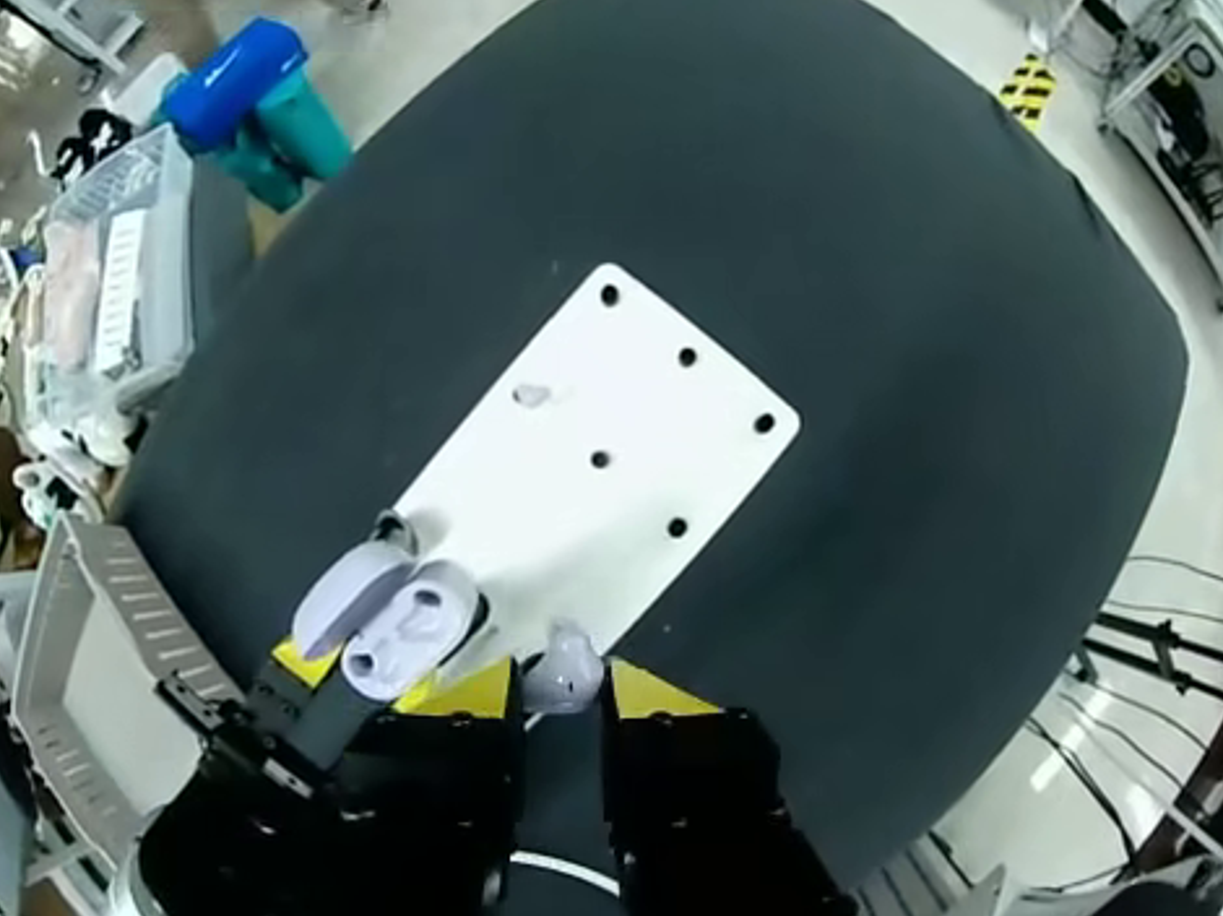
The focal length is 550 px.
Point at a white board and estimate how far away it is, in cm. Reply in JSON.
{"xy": [623, 438], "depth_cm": 32.3}
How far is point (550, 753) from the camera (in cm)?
32.8
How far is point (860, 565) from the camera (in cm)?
30.7
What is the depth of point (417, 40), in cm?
123.8
